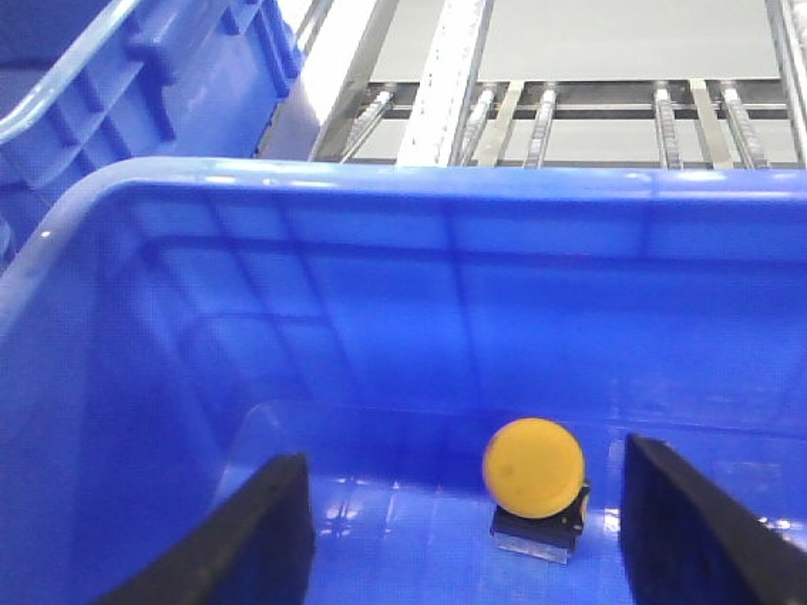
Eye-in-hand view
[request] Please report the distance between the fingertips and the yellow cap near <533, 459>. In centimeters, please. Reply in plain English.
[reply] Distance from the fingertips to the yellow cap near <533, 459>: 15.6 centimetres.
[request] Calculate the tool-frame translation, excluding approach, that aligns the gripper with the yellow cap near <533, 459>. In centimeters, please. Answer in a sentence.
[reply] Move the gripper 2.7 centimetres to the right and 7.7 centimetres down.
